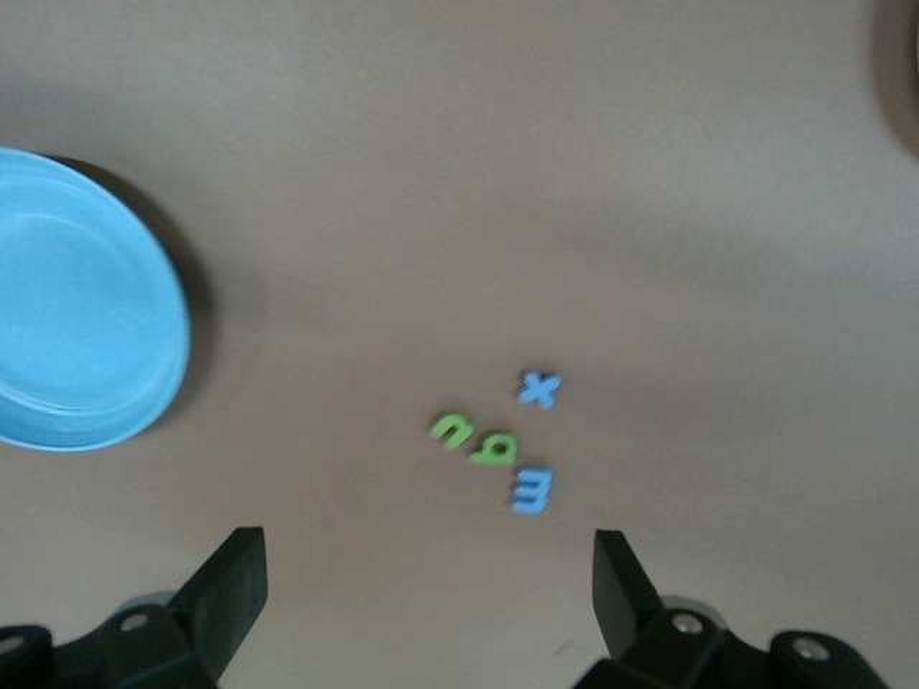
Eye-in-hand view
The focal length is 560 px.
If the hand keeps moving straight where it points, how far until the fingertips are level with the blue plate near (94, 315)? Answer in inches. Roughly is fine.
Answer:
8 inches
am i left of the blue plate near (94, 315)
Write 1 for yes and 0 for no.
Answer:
0
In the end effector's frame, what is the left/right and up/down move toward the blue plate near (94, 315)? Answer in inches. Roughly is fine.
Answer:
left 9 inches / up 3 inches
